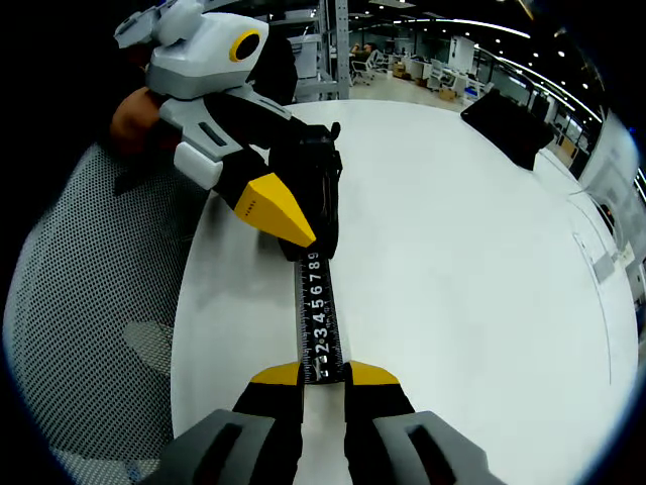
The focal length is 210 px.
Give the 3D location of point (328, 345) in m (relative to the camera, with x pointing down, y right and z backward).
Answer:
(0.051, 0.002, -0.115)

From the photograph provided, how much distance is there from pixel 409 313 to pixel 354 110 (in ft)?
1.269

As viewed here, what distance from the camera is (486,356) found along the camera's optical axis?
0.118m

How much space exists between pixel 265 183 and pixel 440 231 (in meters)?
0.158

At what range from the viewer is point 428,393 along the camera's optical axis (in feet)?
0.365

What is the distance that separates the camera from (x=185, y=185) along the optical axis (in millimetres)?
224

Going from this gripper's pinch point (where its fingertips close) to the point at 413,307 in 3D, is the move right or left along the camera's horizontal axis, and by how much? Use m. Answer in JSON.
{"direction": "right", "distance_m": 0.061}

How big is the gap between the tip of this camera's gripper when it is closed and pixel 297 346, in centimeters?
2.5

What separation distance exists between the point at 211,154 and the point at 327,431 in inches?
7.12

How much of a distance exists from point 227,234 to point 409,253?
0.166 metres

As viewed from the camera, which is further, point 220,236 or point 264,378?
point 220,236

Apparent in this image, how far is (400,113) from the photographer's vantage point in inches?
13.22

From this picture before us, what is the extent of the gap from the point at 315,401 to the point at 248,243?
140 mm

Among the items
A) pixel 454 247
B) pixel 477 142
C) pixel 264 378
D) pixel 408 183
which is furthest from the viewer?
pixel 477 142

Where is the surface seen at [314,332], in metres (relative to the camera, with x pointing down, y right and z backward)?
(0.045, -0.006, -0.118)

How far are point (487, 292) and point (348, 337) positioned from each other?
128mm

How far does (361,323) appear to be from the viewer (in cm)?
14.2

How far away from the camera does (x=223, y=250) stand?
180mm

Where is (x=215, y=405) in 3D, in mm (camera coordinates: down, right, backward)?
(107, -78, -110)

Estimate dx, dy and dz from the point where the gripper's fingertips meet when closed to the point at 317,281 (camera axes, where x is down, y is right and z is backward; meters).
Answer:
(-0.045, -0.009, -0.008)

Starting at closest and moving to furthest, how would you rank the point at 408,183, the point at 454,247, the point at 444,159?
the point at 454,247, the point at 408,183, the point at 444,159

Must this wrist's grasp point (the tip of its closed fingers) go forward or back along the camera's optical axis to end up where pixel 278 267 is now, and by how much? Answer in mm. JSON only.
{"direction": "forward", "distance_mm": 43}

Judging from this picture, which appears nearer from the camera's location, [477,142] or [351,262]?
[351,262]

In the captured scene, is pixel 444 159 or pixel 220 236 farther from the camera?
pixel 444 159

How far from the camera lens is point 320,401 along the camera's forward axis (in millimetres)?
115

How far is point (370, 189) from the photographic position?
21.1 centimetres

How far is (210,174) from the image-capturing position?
101mm
